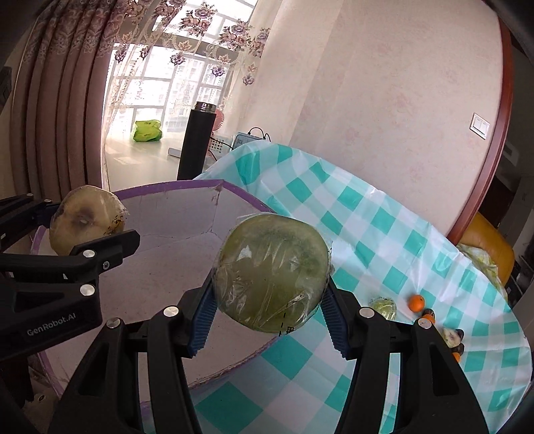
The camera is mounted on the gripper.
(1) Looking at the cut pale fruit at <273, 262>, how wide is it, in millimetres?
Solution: 57 mm
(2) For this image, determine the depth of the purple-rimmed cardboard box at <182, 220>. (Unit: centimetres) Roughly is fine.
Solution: 34 cm
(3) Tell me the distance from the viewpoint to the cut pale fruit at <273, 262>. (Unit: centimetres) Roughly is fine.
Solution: 10 cm
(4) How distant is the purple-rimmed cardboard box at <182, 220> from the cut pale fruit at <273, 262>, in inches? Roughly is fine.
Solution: 11 in
